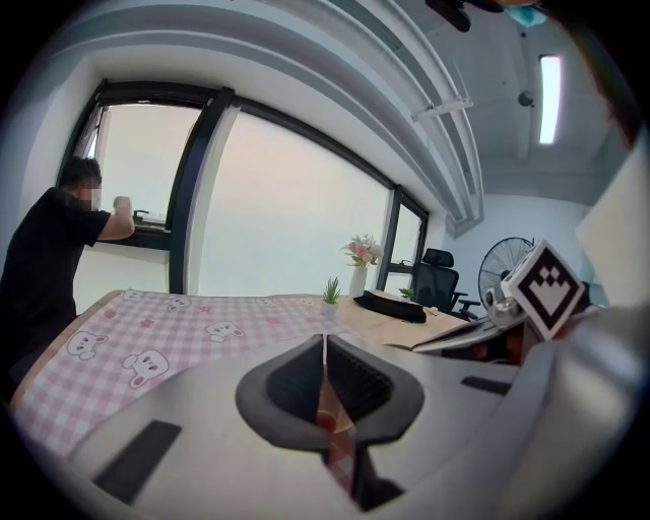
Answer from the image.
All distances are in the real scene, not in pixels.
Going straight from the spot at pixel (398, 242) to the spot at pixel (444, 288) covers 741 mm.
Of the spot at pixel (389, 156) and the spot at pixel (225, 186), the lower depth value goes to the spot at pixel (225, 186).
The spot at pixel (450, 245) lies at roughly 2350 mm from the camera.
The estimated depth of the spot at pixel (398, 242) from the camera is 1734 mm.
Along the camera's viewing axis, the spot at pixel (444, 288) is 1380 mm out.
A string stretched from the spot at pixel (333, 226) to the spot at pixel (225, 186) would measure 798 mm.
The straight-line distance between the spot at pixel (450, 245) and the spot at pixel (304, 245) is 2766 mm.
